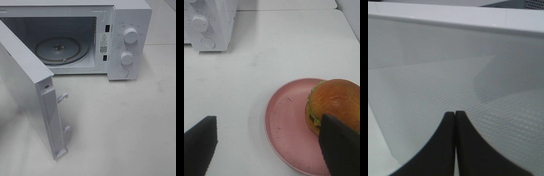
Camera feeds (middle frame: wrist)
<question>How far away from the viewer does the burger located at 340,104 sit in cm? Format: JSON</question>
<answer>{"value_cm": 29.8}</answer>
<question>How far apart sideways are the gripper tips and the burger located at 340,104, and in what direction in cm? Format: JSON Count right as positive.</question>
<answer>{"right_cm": 12.0}</answer>
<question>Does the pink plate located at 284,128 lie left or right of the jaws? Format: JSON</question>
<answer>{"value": "right"}</answer>
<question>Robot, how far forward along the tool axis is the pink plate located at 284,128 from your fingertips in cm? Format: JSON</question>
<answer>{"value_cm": 21.2}</answer>
